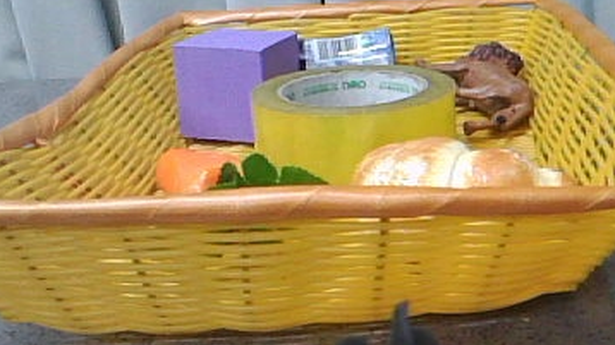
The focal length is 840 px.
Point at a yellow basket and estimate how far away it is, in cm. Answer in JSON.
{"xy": [344, 251], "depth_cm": 27.9}
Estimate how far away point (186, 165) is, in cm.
38.4
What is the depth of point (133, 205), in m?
0.268
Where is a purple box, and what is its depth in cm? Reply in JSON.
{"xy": [234, 79], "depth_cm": 51.3}
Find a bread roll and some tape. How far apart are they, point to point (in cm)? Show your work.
Bread roll: at (445, 165), depth ≈ 32.3 cm
Tape: at (351, 117), depth ≈ 40.6 cm
Difference in the image plane ≈ 4.5 cm
Depth difference = 40.6 − 32.3 = 8.3 cm
Distance = √(difference in the image plane² + depth difference²) = √(4.5² + 8.3²) = 9.4 cm
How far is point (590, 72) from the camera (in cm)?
42.9
